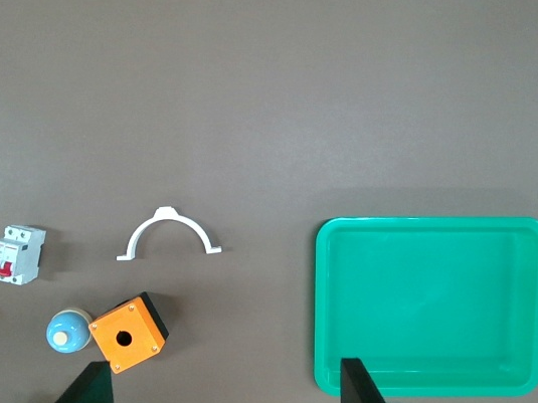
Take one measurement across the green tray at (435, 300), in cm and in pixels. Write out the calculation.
Actual size ~ 26.5 cm
Edges: (431, 217), (431, 395)
Apparent size = 395 - 217 = 178 px
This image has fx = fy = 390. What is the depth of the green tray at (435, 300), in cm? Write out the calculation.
Depth = focal length * actual size / apparent size = 390 * 26.5 / 178 = 58.1 cm
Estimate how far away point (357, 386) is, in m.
0.125
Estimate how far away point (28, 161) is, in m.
0.569
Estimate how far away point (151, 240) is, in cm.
57.8
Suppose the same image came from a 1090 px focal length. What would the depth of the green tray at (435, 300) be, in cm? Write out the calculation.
Depth = focal length * actual size / apparent size = 1090 * 26.5 / 178 = 162.3 cm
